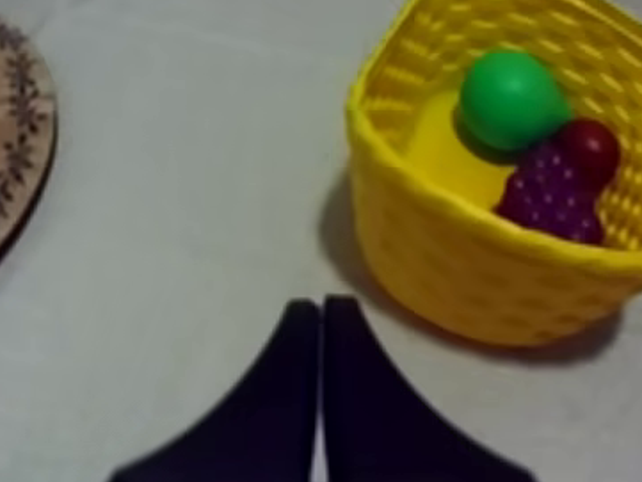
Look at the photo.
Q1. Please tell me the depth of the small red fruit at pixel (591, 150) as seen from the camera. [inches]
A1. 15.8in.

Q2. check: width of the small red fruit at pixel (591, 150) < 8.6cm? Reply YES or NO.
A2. YES.

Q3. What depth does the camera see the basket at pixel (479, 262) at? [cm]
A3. 28.9cm.

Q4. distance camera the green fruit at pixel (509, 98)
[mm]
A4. 416mm.

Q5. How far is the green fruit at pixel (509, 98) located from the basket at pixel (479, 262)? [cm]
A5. 15.7cm.

